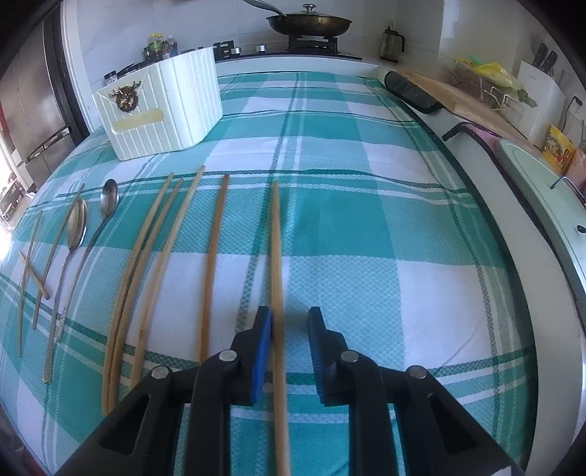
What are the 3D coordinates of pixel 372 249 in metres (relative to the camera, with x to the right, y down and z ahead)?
(0.059, -0.003, 0.153)

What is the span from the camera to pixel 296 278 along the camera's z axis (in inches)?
5.63

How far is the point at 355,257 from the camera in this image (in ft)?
0.491

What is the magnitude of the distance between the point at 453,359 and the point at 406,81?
47.3cm

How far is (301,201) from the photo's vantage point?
18.2 centimetres

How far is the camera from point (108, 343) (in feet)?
0.356

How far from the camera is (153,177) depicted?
0.704ft

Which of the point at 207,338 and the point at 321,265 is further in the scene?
the point at 321,265

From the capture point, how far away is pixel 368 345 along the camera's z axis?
0.116 metres

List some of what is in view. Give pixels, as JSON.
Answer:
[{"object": "cutting board", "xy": [457, 95]}, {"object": "spoons", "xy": [76, 227]}, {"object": "lidded pan", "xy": [310, 22]}, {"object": "pale green lid", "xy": [541, 190]}]

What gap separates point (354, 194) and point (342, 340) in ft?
0.447

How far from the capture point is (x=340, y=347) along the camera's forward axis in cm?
8.4

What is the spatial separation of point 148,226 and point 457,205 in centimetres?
29.4

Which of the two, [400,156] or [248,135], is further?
[248,135]

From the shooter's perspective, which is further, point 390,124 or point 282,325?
point 390,124

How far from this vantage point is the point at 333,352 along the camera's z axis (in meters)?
0.082

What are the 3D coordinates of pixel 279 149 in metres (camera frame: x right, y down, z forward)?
(-0.011, -0.116, 0.231)

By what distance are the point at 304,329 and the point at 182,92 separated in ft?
0.884
